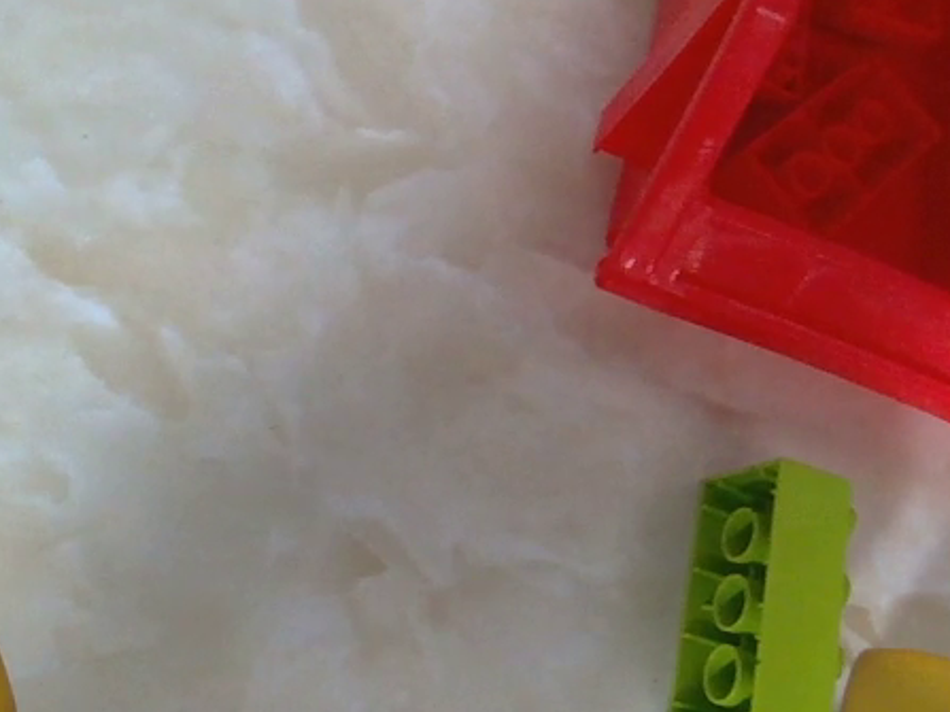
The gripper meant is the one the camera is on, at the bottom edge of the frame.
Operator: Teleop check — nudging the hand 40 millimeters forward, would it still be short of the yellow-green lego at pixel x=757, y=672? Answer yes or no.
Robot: yes
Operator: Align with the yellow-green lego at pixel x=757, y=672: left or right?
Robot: right
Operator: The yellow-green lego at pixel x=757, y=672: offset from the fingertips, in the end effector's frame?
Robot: right: 68 millimeters, down: 57 millimeters and forward: 59 millimeters
